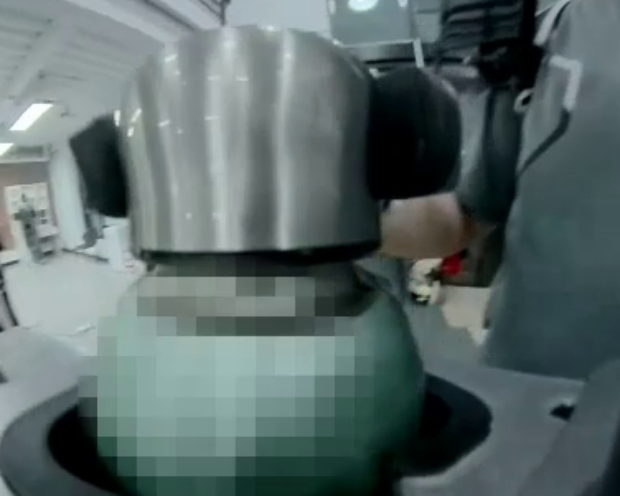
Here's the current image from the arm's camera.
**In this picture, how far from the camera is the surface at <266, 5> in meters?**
The distance between the camera and the surface at <266, 5> comes out to 2.28m.

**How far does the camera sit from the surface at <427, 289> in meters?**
Measured from the camera, the surface at <427, 289> is 2.54m away.

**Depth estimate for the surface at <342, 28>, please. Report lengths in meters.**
The distance between the lens and the surface at <342, 28> is 2.40m.

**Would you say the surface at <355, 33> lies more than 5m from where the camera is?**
Nope

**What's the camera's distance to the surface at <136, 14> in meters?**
The z-distance from the camera to the surface at <136, 14> is 1.03m.

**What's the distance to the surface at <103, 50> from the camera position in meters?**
The surface at <103, 50> is at a depth of 1.44m.

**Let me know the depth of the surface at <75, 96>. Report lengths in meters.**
The z-distance from the camera to the surface at <75, 96> is 2.07m.

